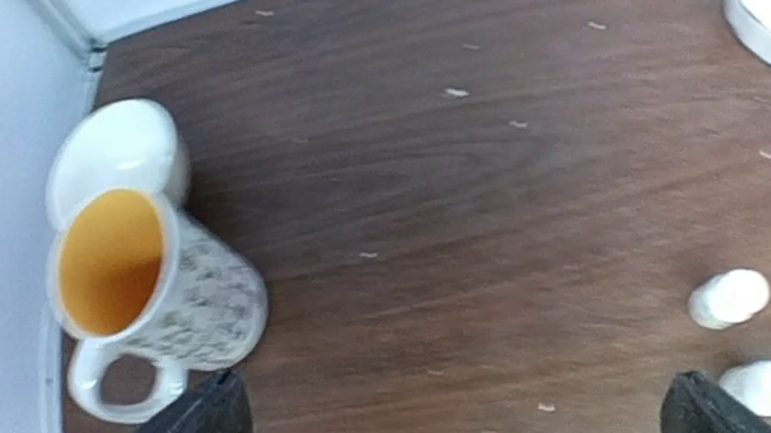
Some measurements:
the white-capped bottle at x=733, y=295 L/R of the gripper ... Right
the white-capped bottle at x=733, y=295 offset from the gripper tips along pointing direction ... 13 cm
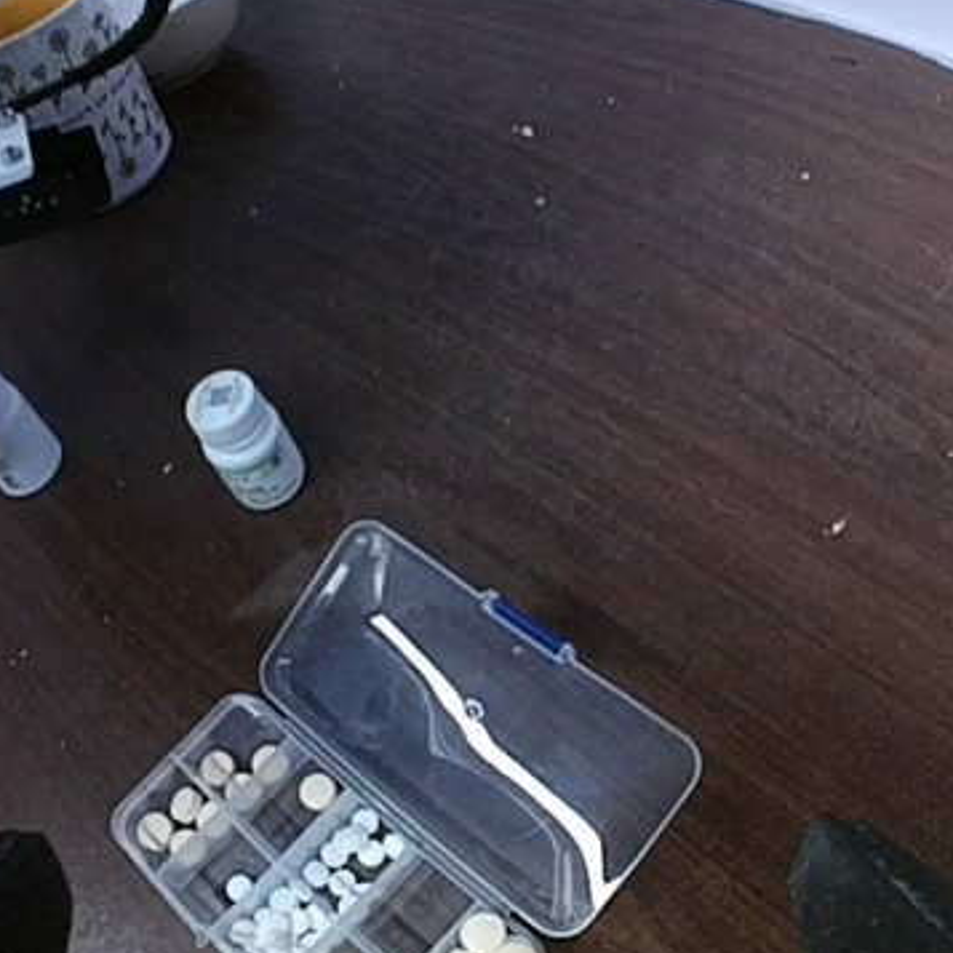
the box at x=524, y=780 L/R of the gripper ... Right
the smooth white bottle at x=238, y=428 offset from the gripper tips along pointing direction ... 21 cm
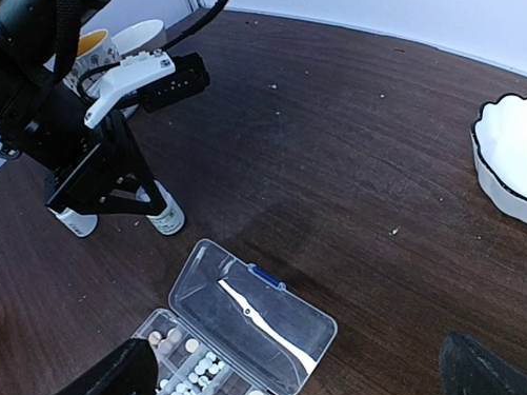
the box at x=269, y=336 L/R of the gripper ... Left
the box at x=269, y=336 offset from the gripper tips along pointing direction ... 11 cm
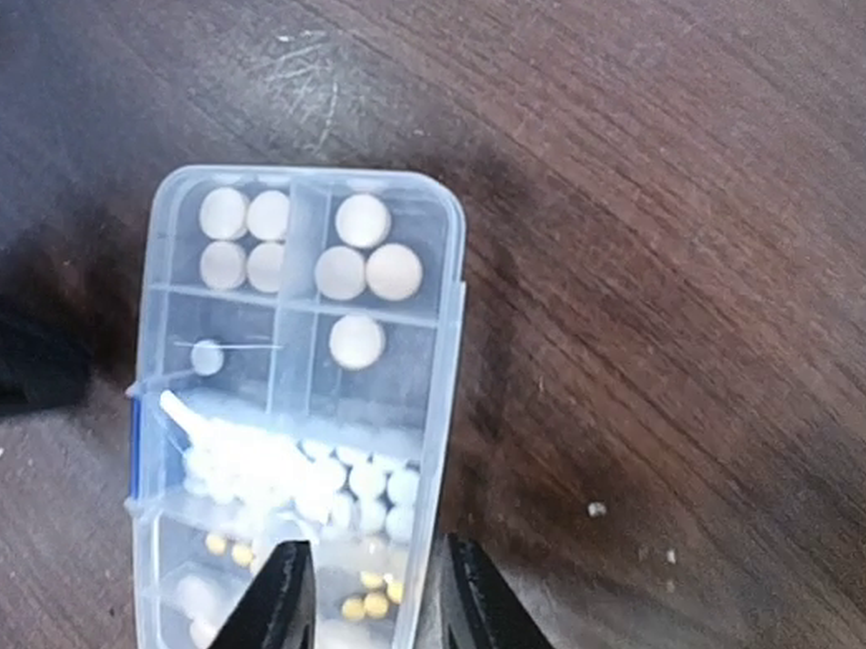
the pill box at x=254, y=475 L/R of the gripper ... Left
